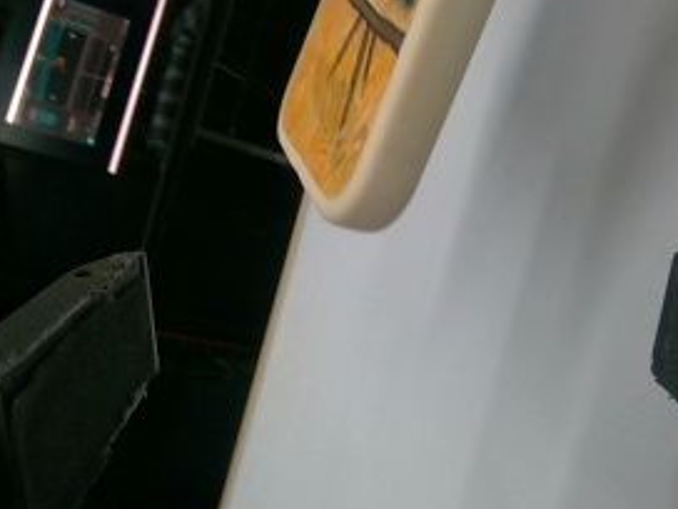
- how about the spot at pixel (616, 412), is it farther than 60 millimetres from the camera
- Yes
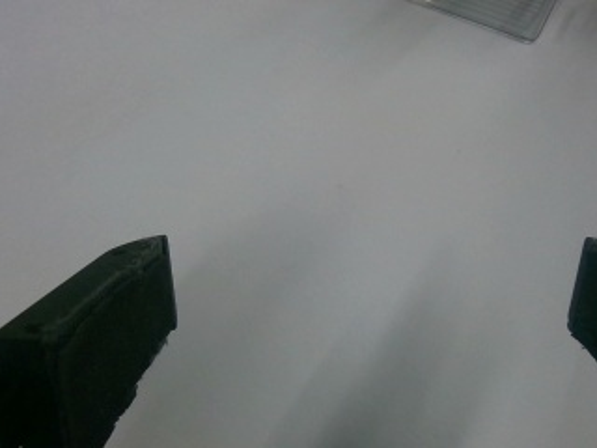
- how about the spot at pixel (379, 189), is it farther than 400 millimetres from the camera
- No
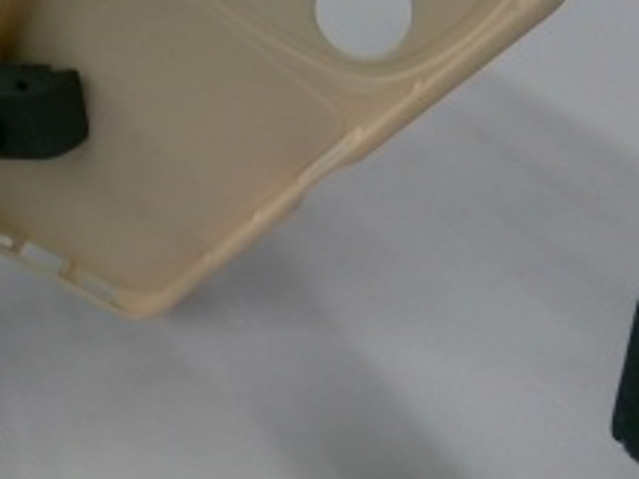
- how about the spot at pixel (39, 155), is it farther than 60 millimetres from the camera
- Yes
